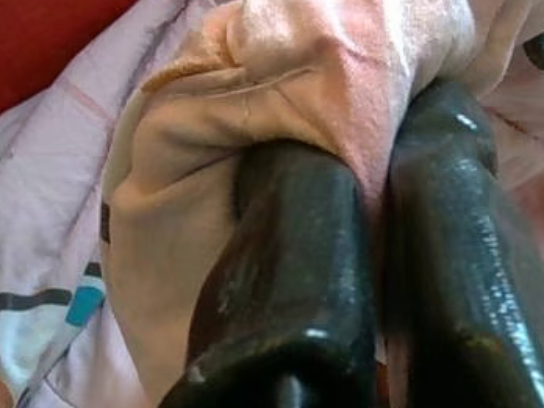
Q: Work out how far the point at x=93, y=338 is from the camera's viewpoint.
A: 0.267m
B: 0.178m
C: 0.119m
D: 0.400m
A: D
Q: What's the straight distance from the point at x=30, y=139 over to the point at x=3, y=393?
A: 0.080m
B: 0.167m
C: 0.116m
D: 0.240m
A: B
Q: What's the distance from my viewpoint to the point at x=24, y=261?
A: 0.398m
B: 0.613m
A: A
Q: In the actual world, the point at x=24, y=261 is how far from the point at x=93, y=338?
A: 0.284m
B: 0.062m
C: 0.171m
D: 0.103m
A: B
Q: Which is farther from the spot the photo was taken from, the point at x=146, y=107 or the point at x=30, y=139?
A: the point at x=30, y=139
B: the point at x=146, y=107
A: A
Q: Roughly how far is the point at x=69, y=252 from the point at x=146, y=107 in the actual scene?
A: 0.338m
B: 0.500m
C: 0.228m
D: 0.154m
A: A
